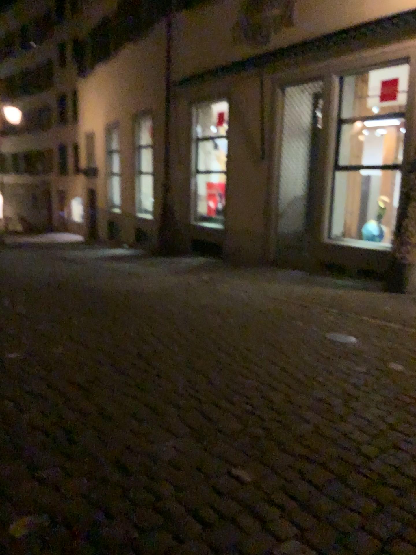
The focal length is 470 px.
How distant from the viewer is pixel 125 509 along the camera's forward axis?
1998 millimetres

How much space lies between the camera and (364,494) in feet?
7.27

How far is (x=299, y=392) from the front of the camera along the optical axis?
11.2 ft

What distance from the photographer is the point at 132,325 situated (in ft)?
15.1

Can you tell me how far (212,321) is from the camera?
4895 mm

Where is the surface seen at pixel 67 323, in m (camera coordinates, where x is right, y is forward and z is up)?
(-1.36, 4.53, -0.50)

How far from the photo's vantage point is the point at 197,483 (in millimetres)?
2221

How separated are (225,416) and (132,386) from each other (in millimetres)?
761

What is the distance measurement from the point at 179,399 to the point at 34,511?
130 cm

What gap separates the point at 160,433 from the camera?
266cm

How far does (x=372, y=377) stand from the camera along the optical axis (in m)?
3.85

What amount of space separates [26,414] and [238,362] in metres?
1.79

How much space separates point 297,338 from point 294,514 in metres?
2.65

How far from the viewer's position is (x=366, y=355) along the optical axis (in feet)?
14.2

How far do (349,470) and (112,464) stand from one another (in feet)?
3.99

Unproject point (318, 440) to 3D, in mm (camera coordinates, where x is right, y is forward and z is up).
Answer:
(649, 2713, -983)

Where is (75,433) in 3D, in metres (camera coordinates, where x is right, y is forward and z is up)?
(-0.74, 2.61, -0.91)
